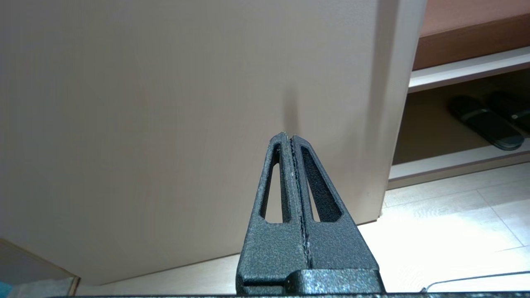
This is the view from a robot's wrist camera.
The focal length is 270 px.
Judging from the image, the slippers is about 26.6 centimeters long.
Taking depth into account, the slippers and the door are 100.2 centimeters apart.
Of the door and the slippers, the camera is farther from the slippers.
